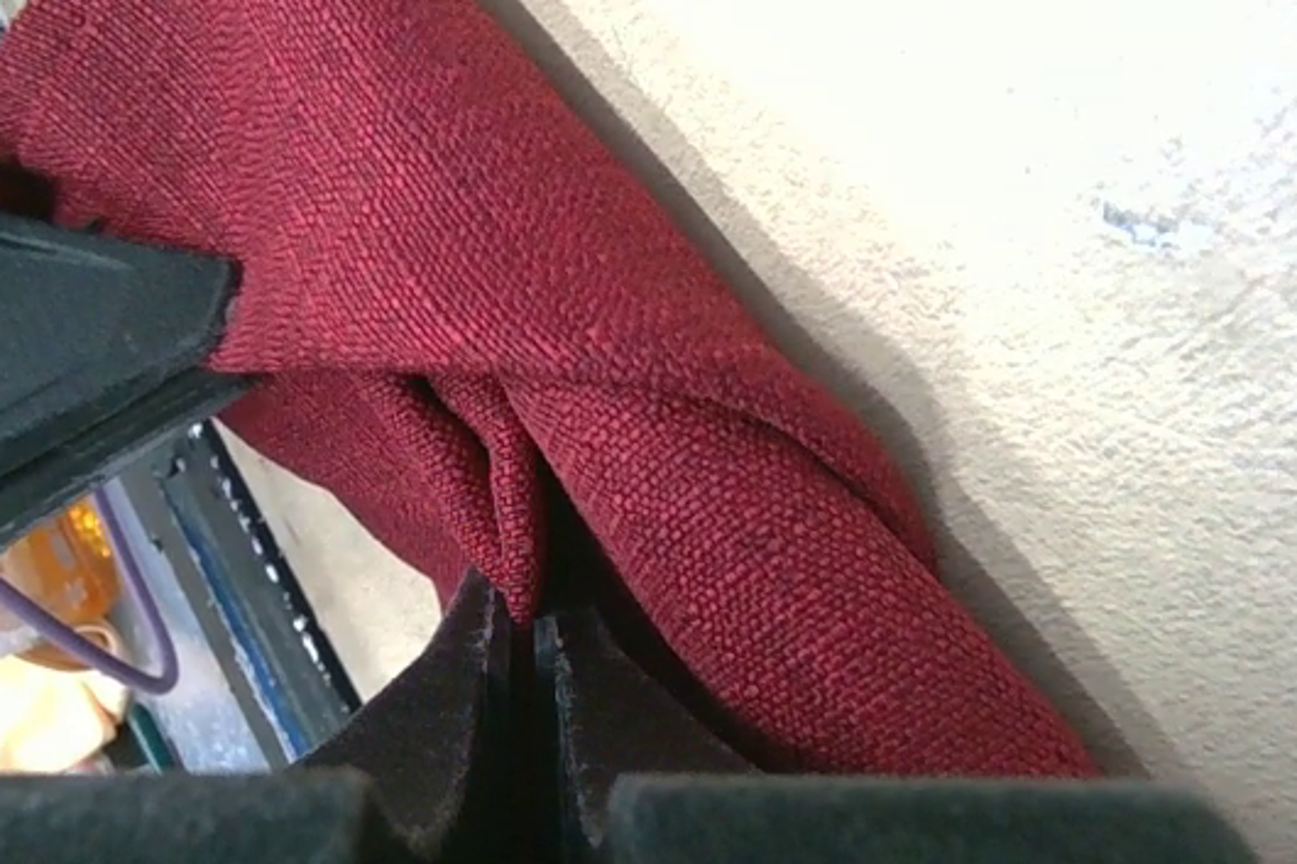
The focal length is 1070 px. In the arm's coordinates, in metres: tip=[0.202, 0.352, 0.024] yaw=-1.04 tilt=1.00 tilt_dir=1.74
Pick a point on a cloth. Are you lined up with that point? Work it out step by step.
Cloth: pixel (260, 101)
Where the gripper would land if lowered straight down: (577, 561)
Offset right in the picture: about -0.023 m
Offset up in the picture: about 0.065 m
Picture right, in the arm's axes = (cos(yaw), sin(yaw)) = (cos(-1.04), sin(-1.04)) = (0.506, -0.862)
Picture up, in the arm's axes = (-sin(yaw), cos(yaw)) = (0.862, 0.506)
Move = offset right * picture right + offset up * picture up = -0.023 * (0.506, -0.862) + 0.065 * (0.862, 0.506) = (0.044, 0.053) m
Goal = tip + move = (0.202, 0.352) + (0.044, 0.053) = (0.246, 0.405) m
Length of the move = sqrt(0.044^2 + 0.053^2) = 0.069 m
Lined up (within 0.02 m)? 0.069 >= 0.02, so no
